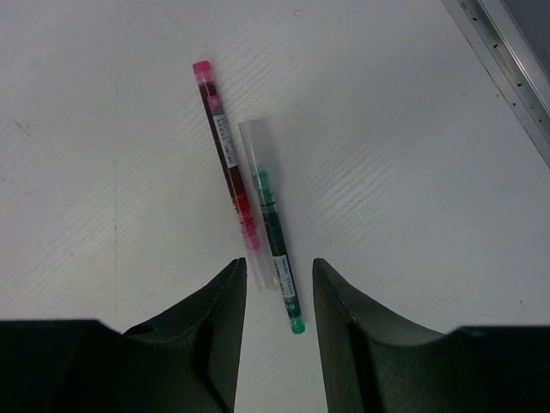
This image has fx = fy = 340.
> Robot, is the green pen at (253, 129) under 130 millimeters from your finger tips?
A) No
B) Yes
B
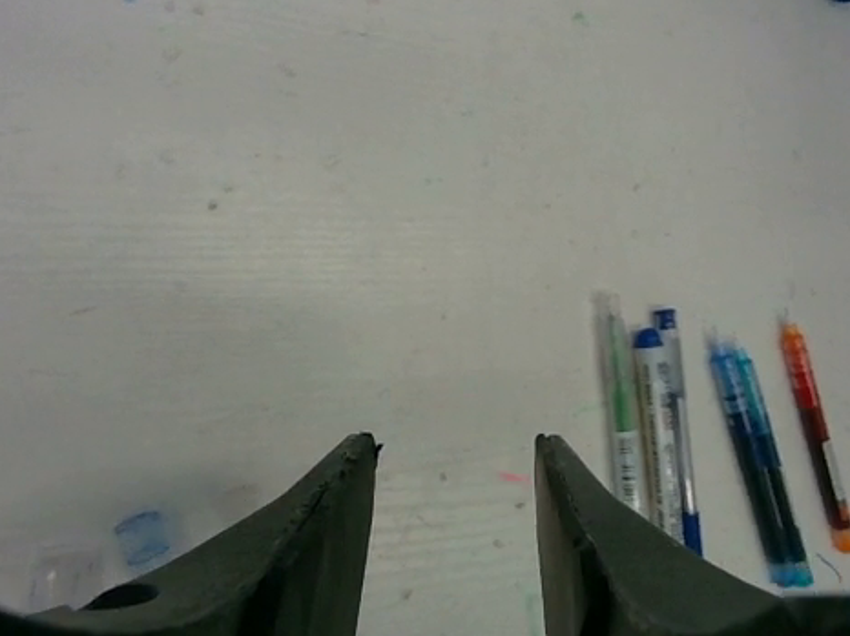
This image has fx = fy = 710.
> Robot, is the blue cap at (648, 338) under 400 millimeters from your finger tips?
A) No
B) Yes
B
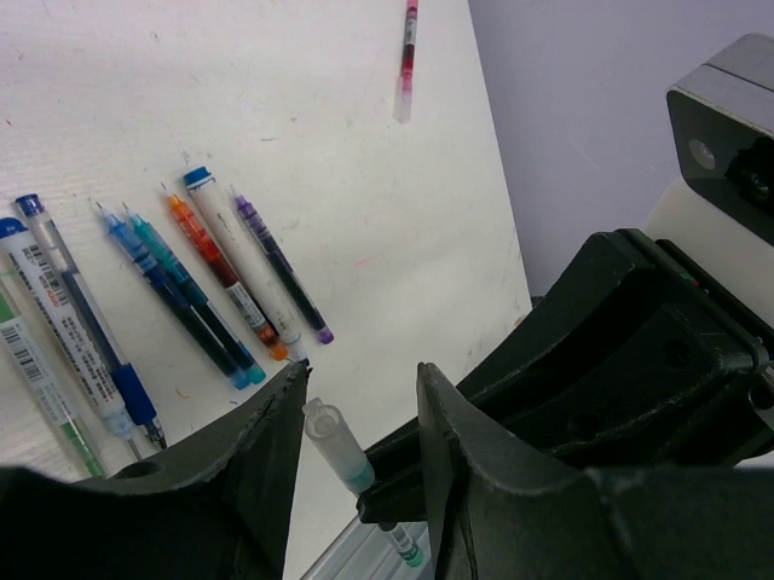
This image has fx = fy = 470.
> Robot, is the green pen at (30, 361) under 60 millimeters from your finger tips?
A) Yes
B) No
B
